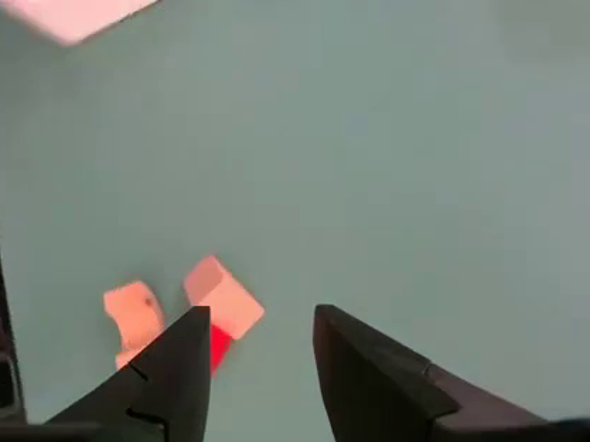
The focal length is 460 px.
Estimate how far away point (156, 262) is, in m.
0.346
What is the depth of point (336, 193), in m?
0.314
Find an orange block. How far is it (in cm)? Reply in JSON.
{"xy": [214, 291], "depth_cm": 29.7}
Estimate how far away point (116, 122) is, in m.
0.369
